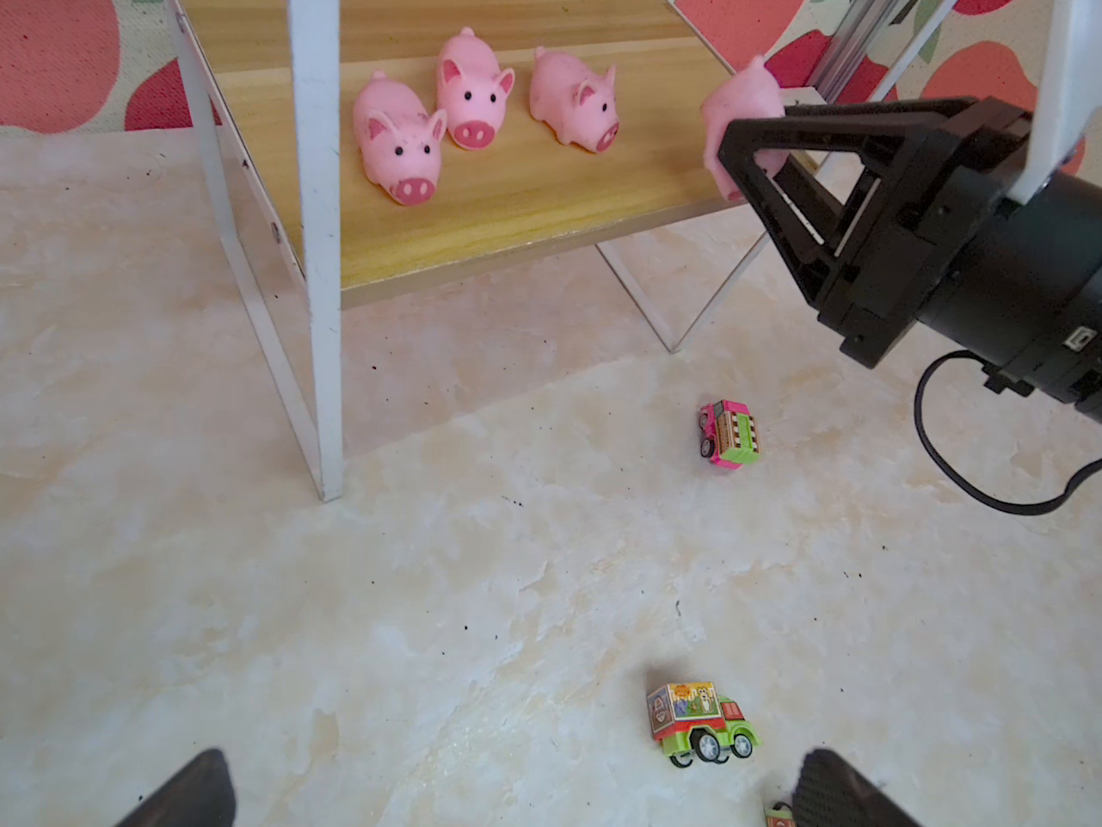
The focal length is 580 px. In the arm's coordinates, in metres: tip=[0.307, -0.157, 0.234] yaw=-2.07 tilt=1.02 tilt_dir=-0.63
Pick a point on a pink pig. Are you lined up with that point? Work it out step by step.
Pink pig: at (475, 85)
Going straight down, the gripper lands at: (419, 803)
Gap right in the picture ~ -0.007 m, ignoring height (the point only appears right of the landing spot because of the viewpoint)
Gap up in the picture ~ 0.243 m
Picture right, in the arm's axes = (cos(yaw), sin(yaw)) = (cos(-2.07), sin(-2.07)) = (-0.479, -0.878)
Picture up, in the arm's axes = (-sin(yaw), cos(yaw)) = (0.878, -0.479)
Move = gap right * picture right + gap up * picture up = -0.007 * (-0.479, -0.878) + 0.243 * (0.878, -0.479) = (0.217, -0.110) m
New position = tip + move = (0.307, -0.157) + (0.217, -0.110) = (0.524, -0.267) m
Length of the move = sqrt(0.217**2 + (-0.110)**2) = 0.243 m
Lined up (within 0.02 m)? 0.243 >= 0.02, so no
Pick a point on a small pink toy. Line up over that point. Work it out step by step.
Small pink toy: at (401, 136)
Going straight down, the gripper lands at: (419, 803)
Gap right in the picture ~ -0.035 m
Gap up in the picture ~ 0.202 m
Picture right, in the arm's axes = (cos(yaw), sin(yaw)) = (cos(-2.07), sin(-2.07)) = (-0.479, -0.878)
Picture up, in the arm's axes = (-sin(yaw), cos(yaw)) = (0.878, -0.479)
Move = gap right * picture right + gap up * picture up = -0.035 * (-0.479, -0.878) + 0.202 * (0.878, -0.479) = (0.194, -0.066) m
New position = tip + move = (0.307, -0.157) + (0.194, -0.066) = (0.501, -0.223) m
Length of the move = sqrt(0.194**2 + (-0.066)**2) = 0.205 m
Lined up before moving (within 0.02 m)? 0.205 >= 0.02, so no
